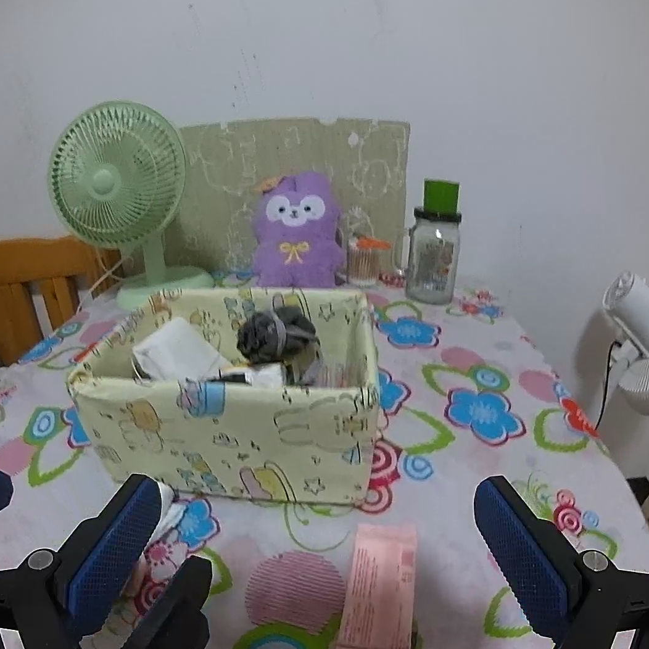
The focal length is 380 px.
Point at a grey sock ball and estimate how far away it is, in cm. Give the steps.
Pixel: (274, 330)
Endpoints: (237, 342), (314, 327)
Span in the image = √((314 - 237)² + (342 - 327)²) = 78 px
Real span ≈ 6.3 cm
Depth = focal length · real span / span in the image = 380 · 6.3 / 78 = 30.7 cm
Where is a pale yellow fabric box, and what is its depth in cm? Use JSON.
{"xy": [227, 429], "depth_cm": 21.3}
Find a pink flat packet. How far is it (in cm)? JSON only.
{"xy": [379, 590], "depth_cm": 18.7}
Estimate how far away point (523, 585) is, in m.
0.073
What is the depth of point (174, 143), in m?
0.402
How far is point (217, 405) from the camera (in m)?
0.203
